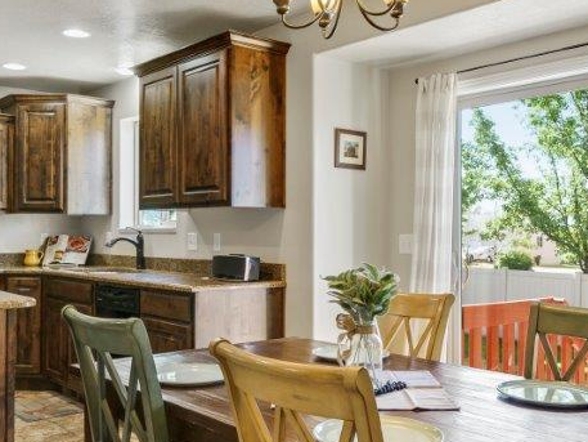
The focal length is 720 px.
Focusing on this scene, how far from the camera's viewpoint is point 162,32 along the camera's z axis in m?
4.52

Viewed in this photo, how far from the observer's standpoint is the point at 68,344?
17.1ft

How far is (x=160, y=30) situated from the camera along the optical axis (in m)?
4.46

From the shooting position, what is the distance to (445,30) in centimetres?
363

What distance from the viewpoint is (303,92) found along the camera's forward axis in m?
4.22

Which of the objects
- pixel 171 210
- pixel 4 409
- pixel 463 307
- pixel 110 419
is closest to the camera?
pixel 110 419

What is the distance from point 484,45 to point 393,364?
2.14m

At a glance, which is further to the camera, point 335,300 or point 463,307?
point 463,307

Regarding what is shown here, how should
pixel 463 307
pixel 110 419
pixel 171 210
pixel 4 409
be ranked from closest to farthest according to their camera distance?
pixel 110 419, pixel 4 409, pixel 463 307, pixel 171 210

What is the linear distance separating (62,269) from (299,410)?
454cm

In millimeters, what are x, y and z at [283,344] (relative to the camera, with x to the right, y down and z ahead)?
(-39, 472, 2775)

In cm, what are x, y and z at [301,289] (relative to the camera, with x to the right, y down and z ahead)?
(5, 40, 425)

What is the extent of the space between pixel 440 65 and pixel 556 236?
1.21 m

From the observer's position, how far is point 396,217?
443 cm

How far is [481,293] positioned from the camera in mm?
4139

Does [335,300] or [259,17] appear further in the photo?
[259,17]

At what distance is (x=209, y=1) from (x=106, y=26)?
2.69 ft

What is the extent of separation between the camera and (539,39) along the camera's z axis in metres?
3.73

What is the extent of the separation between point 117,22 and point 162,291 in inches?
63.7

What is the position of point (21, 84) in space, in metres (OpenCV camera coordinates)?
(-2.32, -1.16, 6.15)

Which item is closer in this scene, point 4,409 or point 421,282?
point 4,409

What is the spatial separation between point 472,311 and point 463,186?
0.75m

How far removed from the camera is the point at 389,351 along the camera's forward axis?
318cm
